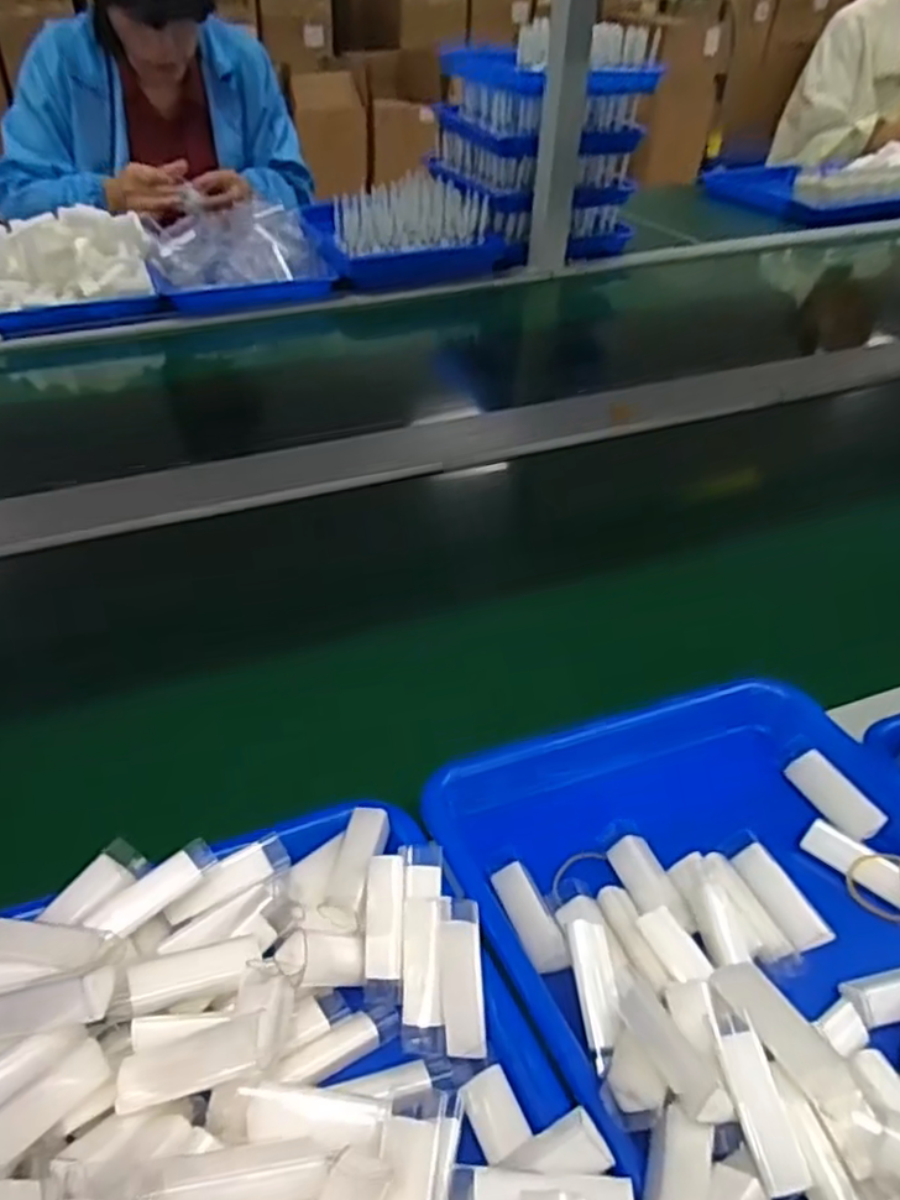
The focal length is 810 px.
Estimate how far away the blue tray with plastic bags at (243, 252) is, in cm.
113.7
